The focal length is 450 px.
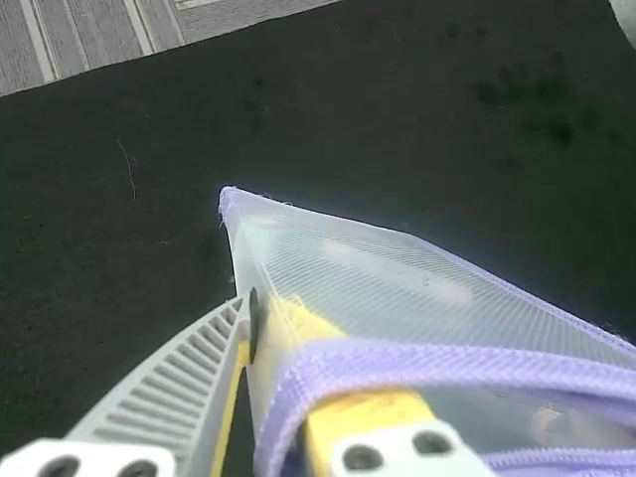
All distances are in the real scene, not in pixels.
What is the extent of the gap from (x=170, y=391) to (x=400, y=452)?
49 millimetres

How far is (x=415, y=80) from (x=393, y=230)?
119mm

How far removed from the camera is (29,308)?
27.3cm

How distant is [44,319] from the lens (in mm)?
273

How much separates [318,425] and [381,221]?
0.234 m

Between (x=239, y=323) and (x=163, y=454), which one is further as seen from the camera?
(x=239, y=323)

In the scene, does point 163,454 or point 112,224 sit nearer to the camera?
point 163,454

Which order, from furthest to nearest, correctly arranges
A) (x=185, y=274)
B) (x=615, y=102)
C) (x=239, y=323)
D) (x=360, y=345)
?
1. (x=615, y=102)
2. (x=185, y=274)
3. (x=239, y=323)
4. (x=360, y=345)

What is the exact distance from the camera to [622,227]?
1.063ft

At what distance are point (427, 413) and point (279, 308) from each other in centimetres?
4.9

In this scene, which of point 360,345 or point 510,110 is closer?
point 360,345

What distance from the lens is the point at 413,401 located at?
0.290ft

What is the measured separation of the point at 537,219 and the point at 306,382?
0.284 m

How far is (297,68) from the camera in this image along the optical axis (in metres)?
0.333

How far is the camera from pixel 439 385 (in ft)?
0.317

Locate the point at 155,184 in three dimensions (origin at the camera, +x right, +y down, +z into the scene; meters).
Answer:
(-0.100, -0.032, 0.301)

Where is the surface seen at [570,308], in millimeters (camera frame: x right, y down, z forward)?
(177, 51, 305)

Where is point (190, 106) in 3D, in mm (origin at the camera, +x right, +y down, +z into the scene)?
(-81, -88, 317)

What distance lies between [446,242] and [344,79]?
140 mm

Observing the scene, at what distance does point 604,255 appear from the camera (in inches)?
12.49

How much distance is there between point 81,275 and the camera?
0.281 m

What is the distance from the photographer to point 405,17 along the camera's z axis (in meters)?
0.353

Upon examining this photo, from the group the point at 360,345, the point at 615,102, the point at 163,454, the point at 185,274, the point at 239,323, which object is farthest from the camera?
the point at 615,102
